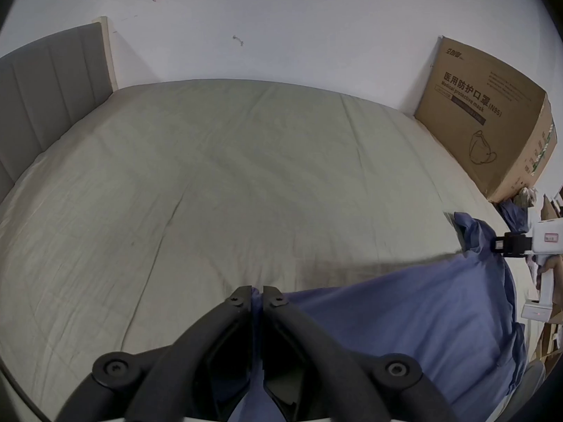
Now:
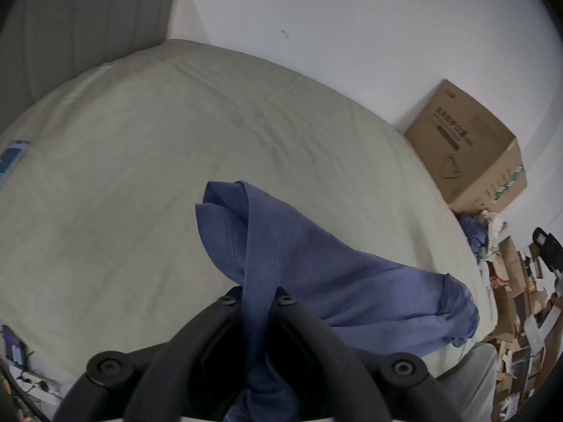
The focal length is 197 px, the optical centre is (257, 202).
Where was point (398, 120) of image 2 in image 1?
[404, 101]
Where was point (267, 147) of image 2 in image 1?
[200, 275]
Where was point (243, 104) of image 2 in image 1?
[171, 181]
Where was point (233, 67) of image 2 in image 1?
[175, 108]
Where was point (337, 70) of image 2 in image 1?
[315, 63]
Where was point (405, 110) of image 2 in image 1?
[408, 87]
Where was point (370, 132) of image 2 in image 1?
[379, 137]
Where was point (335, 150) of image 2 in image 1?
[333, 214]
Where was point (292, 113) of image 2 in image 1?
[253, 162]
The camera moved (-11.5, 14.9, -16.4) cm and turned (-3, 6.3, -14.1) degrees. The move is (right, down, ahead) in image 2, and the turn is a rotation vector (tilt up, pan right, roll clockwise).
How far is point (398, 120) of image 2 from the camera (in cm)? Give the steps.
Same point in image 1: (404, 101)
Lens distortion: too large to triangulate
Depth: about 96.3 cm
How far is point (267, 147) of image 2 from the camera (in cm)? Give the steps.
Same point in image 1: (200, 275)
Lens distortion: small
With the camera's turn undone = (200, 275) rotated by (3, -6.3, 14.1) degrees = (161, 247)
Parallax in x = 161 - 267 = -106 px
Pixels from centre = 161 - 257 = -96 px
Depth = (focal length * move right - pixels from centre * move ahead) / parallax = (197 * (-11.5) - (-96) * (-16.4)) / (-106) = (-2265.5 - 1574.4) / (-106) = -3839.9 / (-106) = 36.2 cm
